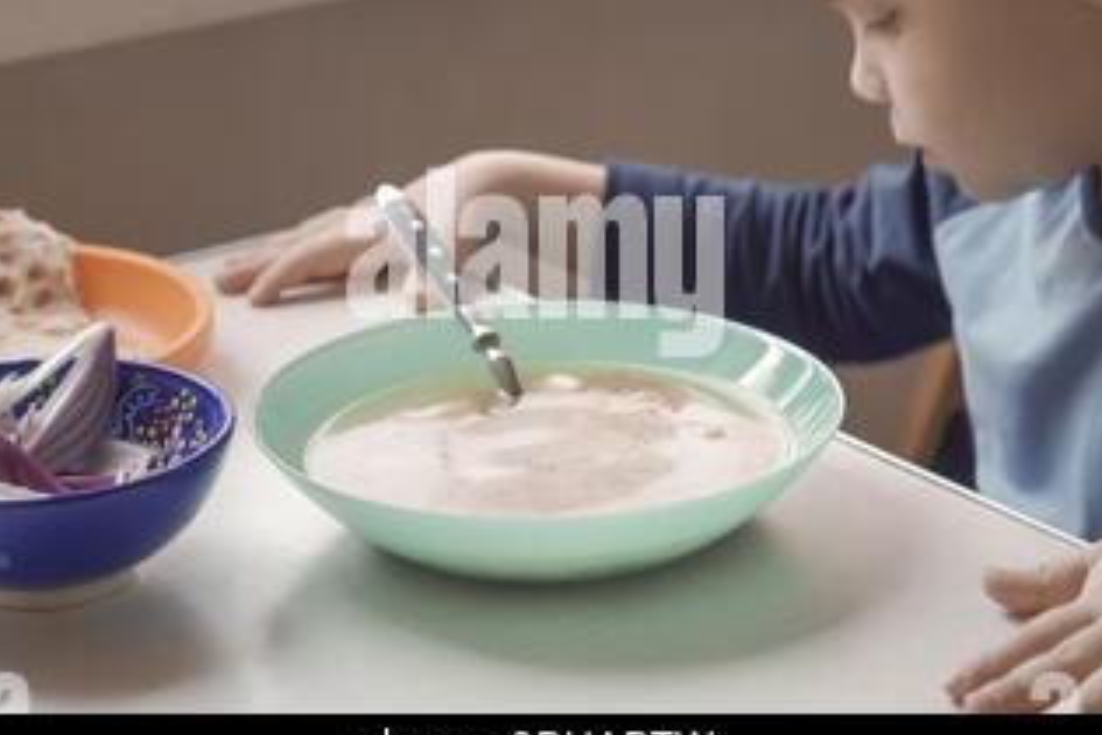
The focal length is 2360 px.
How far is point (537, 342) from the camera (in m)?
0.922
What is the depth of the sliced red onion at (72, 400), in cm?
87.8
